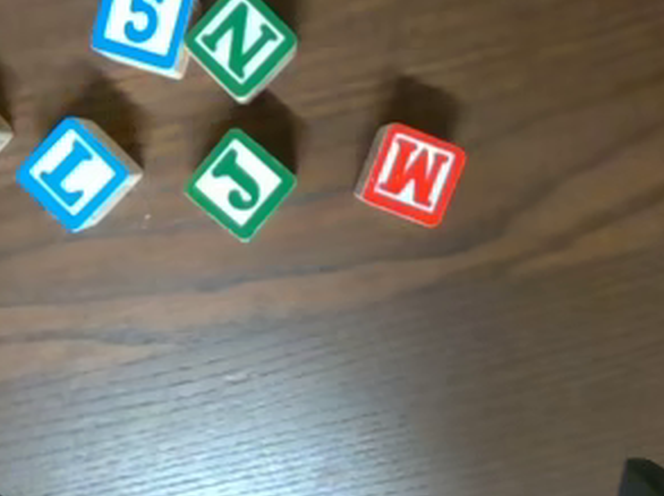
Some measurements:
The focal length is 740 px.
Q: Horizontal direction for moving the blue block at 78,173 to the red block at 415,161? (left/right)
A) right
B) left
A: A
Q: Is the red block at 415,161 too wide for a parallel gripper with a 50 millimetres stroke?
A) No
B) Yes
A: A
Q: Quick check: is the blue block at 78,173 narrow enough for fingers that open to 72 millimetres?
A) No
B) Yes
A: B
